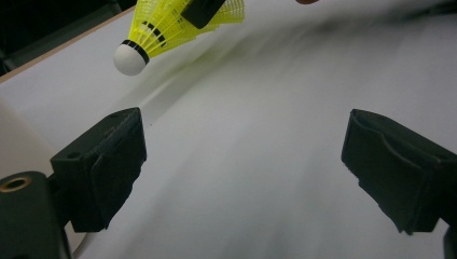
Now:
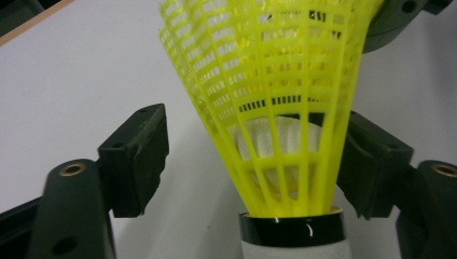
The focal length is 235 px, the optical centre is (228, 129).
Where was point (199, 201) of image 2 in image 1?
[248, 75]
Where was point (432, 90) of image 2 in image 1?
[405, 31]
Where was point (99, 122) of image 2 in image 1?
[189, 47]
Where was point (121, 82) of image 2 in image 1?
hidden
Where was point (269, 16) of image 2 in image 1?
out of view
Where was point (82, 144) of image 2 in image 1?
[179, 56]
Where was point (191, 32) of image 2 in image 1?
out of view
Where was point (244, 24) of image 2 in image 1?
out of view
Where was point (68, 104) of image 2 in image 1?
hidden
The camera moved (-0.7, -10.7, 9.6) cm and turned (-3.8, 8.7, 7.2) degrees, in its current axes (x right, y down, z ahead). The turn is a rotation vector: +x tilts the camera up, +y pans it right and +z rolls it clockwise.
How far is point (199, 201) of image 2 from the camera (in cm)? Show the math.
Match in image 1: (248, 75)
Lens distortion: small
Without the rotation = (248, 75) rotated by (3.8, -8.7, -7.2) degrees = (204, 58)
Parallax in y = 58 - 201 = -143 px
Pixels from centre = 58 - 129 = -71 px
Depth = (focal length * move down - pixels from centre * move ahead) / parallax = (235 * (-10.7) - (-71) * 9.6) / (-143) = (-2514.5 - (-681.6)) / (-143) = -1832.9 / (-143) = 12.8 cm
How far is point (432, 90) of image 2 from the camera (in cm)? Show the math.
Match in image 1: (405, 31)
Lens distortion: small
Without the rotation = (405, 31) rotated by (3.8, -8.7, -7.2) degrees = (346, 4)
Parallax in x = 346 - 432 = -86 px
Pixels from centre = 346 - 228 = 118 px
Depth = (focal length * move right - pixels from centre * move ahead) / parallax = (235 * (-0.7) - 118 * 9.6) / (-86) = (-164.5 - 1132.8) / (-86) = -1297.3 / (-86) = 15.1 cm
